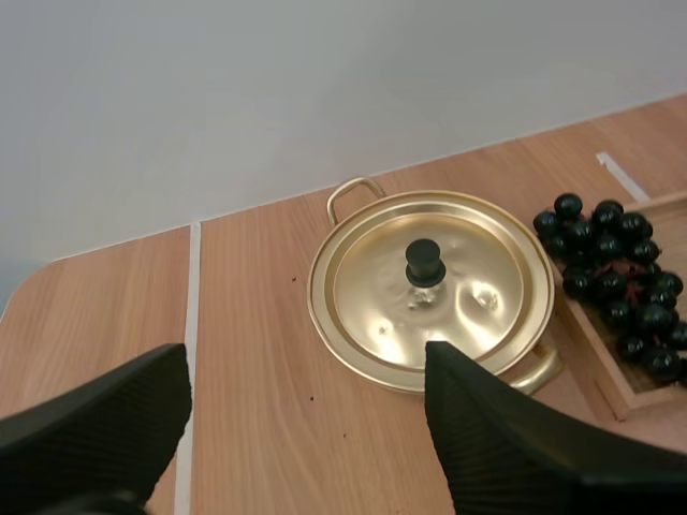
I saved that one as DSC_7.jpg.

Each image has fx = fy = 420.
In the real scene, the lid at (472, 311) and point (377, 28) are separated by 9.9 in, point to point.
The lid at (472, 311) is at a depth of 10.7 in.
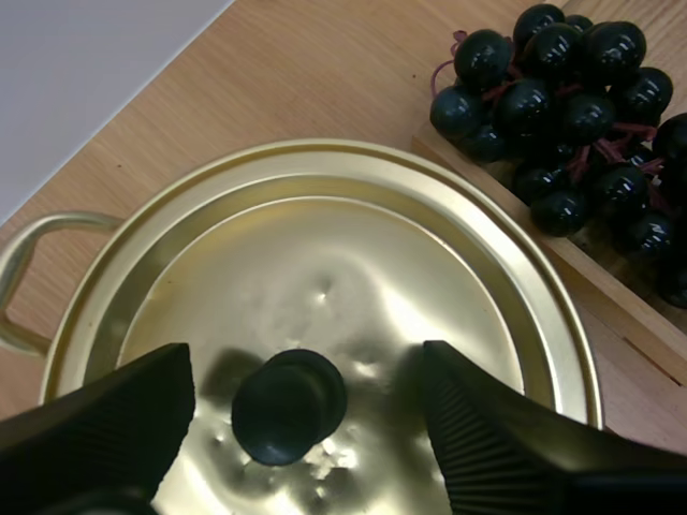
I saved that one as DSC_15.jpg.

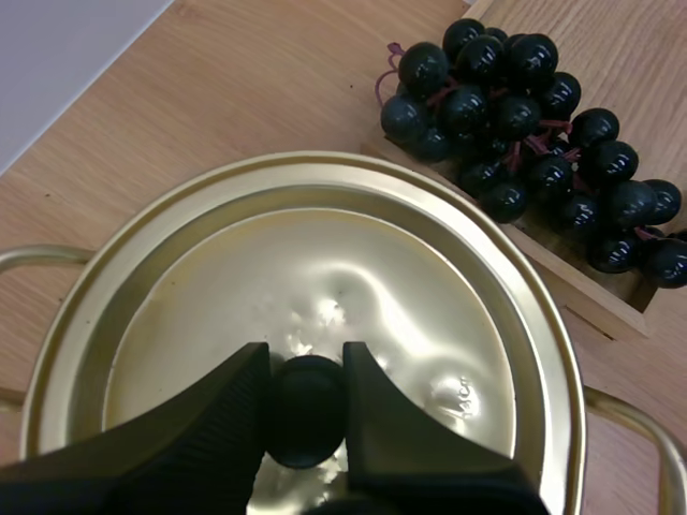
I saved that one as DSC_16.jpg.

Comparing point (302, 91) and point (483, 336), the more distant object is point (302, 91).
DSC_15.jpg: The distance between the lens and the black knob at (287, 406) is 3.9 in.
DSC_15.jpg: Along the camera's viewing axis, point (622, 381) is 7.1 in out.
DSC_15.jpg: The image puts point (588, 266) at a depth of 6.6 in.
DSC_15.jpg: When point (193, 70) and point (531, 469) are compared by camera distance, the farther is point (193, 70).
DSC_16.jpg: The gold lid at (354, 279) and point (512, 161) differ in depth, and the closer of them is the gold lid at (354, 279).
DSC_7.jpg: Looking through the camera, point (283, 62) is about 14.2 in away.
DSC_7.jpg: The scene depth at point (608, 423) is 11.2 in.
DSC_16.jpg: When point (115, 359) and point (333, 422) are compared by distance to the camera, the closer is point (333, 422).
